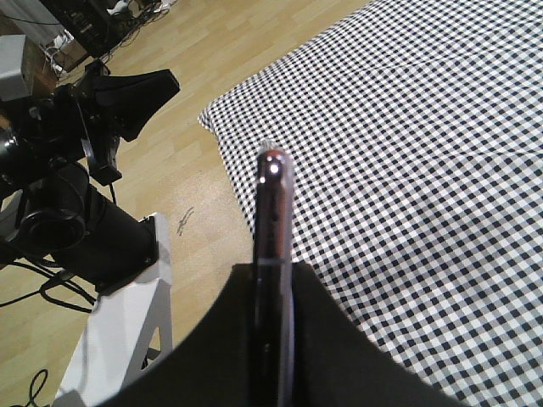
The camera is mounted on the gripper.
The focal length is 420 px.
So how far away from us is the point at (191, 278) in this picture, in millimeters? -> 1526 millimeters.
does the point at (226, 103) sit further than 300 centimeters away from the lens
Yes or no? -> No.
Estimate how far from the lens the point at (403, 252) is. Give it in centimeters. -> 70.2 centimeters.
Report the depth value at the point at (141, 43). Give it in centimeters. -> 292.2 centimeters.
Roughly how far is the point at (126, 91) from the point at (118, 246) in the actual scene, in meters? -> 0.210 meters.
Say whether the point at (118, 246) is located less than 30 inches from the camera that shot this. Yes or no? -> Yes.
